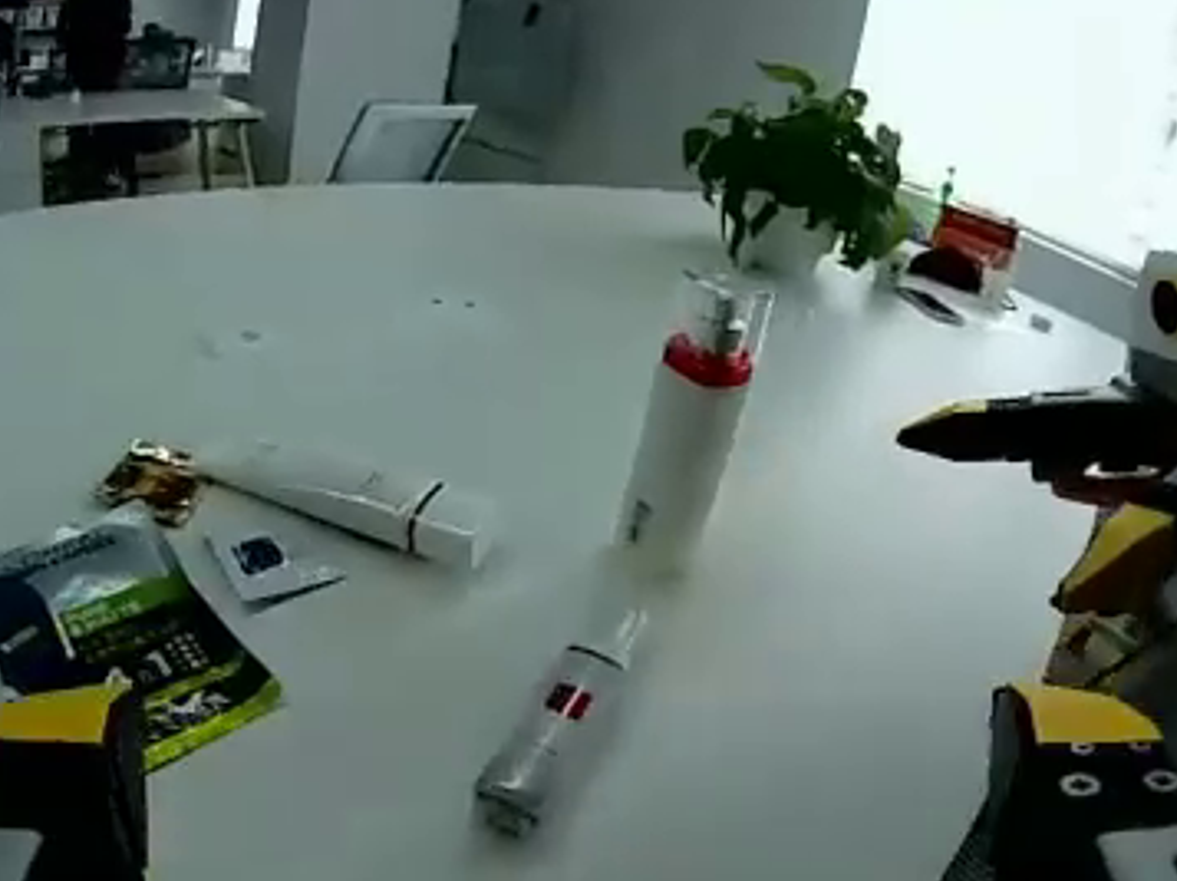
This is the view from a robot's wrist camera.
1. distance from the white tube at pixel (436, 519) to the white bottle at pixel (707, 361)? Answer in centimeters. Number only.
15.5
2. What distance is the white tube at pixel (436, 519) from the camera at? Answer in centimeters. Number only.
34.3
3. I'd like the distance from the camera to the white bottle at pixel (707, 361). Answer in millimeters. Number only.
324
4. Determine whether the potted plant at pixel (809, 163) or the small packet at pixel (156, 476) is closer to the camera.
small packet
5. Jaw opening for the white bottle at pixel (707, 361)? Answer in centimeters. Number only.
4.4
